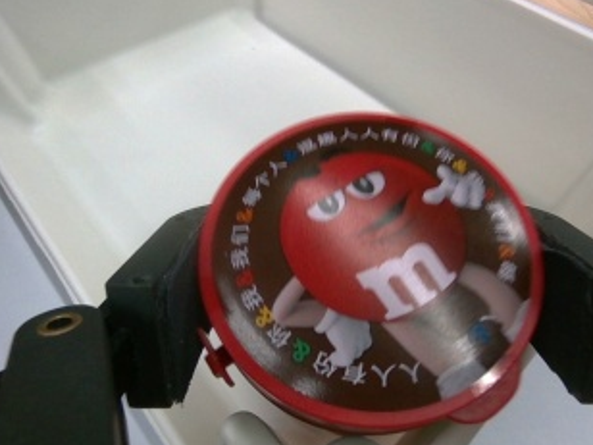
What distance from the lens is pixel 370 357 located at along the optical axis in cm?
7.1

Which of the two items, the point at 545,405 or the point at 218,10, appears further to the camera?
the point at 218,10

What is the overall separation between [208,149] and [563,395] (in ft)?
0.678

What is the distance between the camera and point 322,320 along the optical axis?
74 mm

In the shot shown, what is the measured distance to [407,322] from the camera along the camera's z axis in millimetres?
73

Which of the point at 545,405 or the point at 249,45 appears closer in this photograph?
the point at 545,405

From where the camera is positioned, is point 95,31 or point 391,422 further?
point 95,31

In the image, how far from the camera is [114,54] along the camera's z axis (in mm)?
281

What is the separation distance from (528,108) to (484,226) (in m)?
0.145

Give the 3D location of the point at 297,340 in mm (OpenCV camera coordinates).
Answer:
(0, 20, 73)

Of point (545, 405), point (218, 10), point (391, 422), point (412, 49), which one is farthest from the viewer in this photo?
point (218, 10)

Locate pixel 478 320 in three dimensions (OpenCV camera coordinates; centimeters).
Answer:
(3.2, 1.7, 7.1)

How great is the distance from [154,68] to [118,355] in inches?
9.89

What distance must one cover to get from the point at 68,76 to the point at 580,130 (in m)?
0.286

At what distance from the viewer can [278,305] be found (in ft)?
0.250

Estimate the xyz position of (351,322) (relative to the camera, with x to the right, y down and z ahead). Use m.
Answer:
(0.010, 0.018, 0.074)

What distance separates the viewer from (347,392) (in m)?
0.069

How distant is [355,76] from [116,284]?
0.763ft

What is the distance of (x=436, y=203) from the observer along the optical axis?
0.080 meters

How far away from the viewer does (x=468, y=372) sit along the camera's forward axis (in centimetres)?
6.8

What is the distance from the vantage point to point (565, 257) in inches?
2.89

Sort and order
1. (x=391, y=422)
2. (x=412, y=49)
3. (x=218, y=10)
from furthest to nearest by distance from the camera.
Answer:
(x=218, y=10) > (x=412, y=49) > (x=391, y=422)

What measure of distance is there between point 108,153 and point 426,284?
8.40 inches
